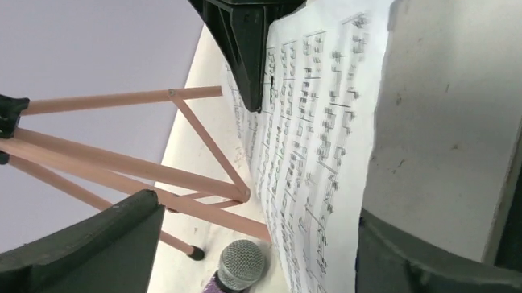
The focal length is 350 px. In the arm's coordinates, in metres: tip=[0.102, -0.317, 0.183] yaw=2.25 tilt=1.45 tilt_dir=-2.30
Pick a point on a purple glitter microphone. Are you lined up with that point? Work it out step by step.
Purple glitter microphone: at (241, 260)
Where the gripper would land if lowered vertically: (451, 252)
Gap right in the image ≈ -0.204 m
Gap up in the image ≈ 0.023 m (measured parallel to the ground, though from here the point appears below the landing spot)
Image right, in the arm's axes = (cos(yaw), sin(yaw)) = (cos(2.25), sin(2.25)) = (-0.628, 0.778)
Image up, in the arm's axes = (-sin(yaw), cos(yaw)) = (-0.778, -0.628)
Move = gap right × image right + gap up × image up = -0.204 × (-0.628, 0.778) + 0.023 × (-0.778, -0.628) = (0.110, -0.173) m
New position = tip + move = (0.102, -0.317) + (0.110, -0.173) = (0.212, -0.490) m
Distance to move = √(0.110² + (-0.173)²) = 0.205 m
Lined up (within 0.02 m)? 0.205 ≥ 0.02, so no
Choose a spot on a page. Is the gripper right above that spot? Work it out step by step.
Page: at (308, 138)
Where the gripper would land if lowered vertically: (451, 252)
Gap right in the image ≈ 0.020 m (measured parallel to the ground, though from here the point appears left of the landing spot)
Gap up in the image ≈ 0.028 m
Image right, in the arm's axes = (cos(yaw), sin(yaw)) = (cos(2.25), sin(2.25)) = (-0.628, 0.778)
Image up, in the arm's axes = (-sin(yaw), cos(yaw)) = (-0.778, -0.628)
Move = gap right × image right + gap up × image up = 0.020 × (-0.628, 0.778) + 0.028 × (-0.778, -0.628) = (-0.034, -0.002) m
New position = tip + move = (0.102, -0.317) + (-0.034, -0.002) = (0.068, -0.319) m
Distance to move = √((-0.034)² + (-0.002)²) = 0.034 m
Lined up (within 0.02 m)? 0.034 ≥ 0.02, so no
